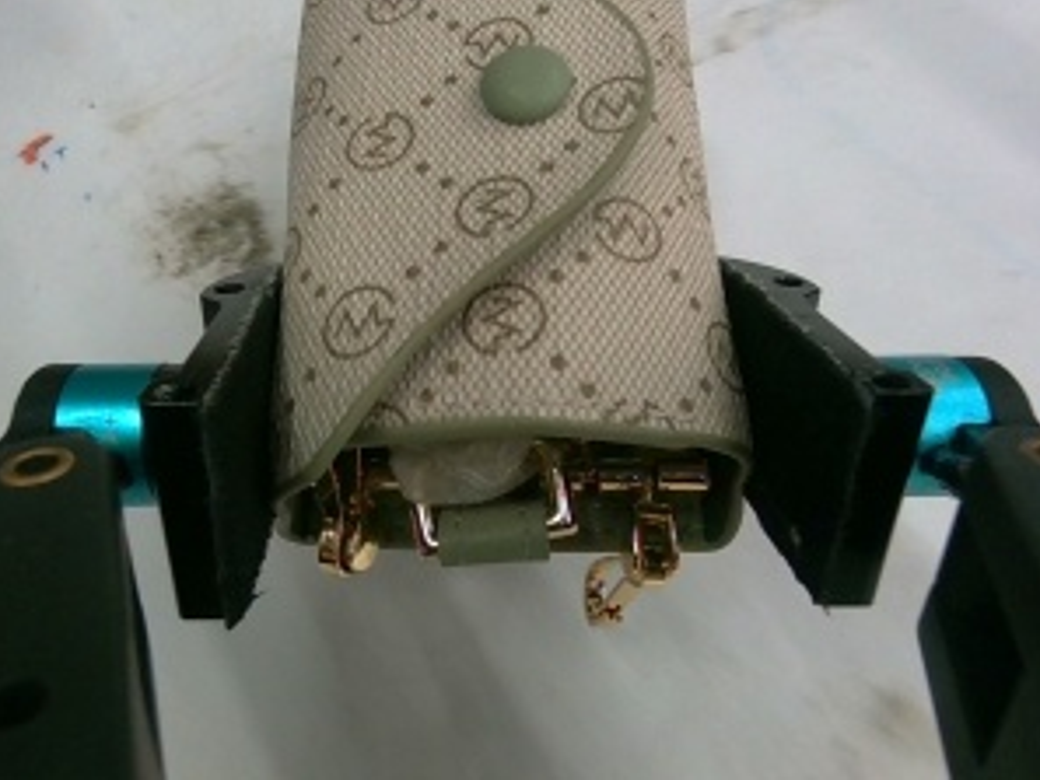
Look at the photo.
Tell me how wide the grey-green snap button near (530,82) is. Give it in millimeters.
11 millimeters
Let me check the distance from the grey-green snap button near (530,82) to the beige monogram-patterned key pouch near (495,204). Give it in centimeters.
1.6 centimeters
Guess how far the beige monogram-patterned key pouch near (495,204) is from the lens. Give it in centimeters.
8.7 centimeters
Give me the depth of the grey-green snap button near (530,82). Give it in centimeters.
9.0 centimeters
